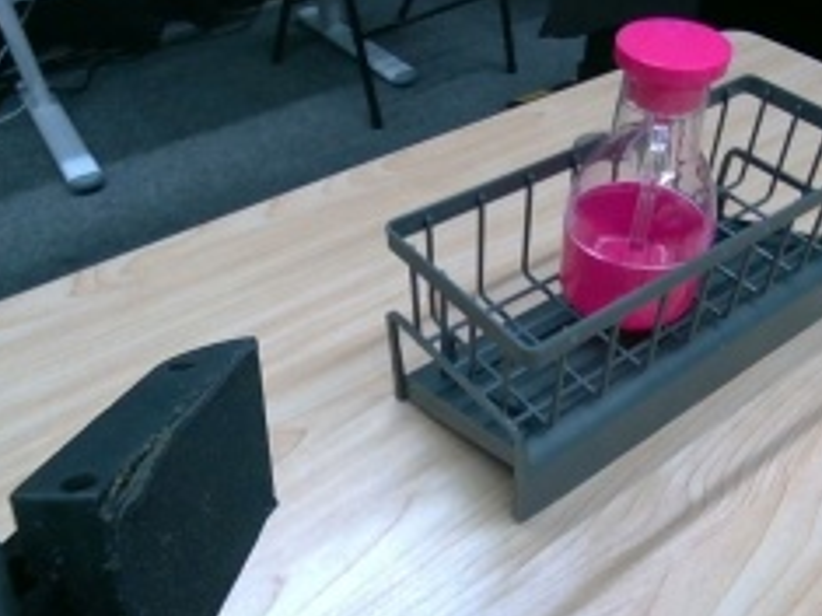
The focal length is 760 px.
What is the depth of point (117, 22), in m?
2.040
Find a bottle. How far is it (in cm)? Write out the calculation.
Pixel: (638, 211)
Edge pixels: (580, 161), (709, 173)
Size in the image = √((709 - 580)² + (173 - 161)²) = 130 px
Real size ≈ 5.2 cm
Depth = focal length × real size / size in the image = 760 × 5.2 / 130 = 30.4 cm
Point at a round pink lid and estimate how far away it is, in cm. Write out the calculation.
Pixel: (669, 50)
Edge pixels: (620, 64), (725, 64)
Size in the image = 725 - 620 = 105 px
Real size ≈ 3.7 cm
Depth = focal length × real size / size in the image = 760 × 3.7 / 105 = 26.8 cm
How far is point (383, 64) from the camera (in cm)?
193.2
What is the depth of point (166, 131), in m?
1.765
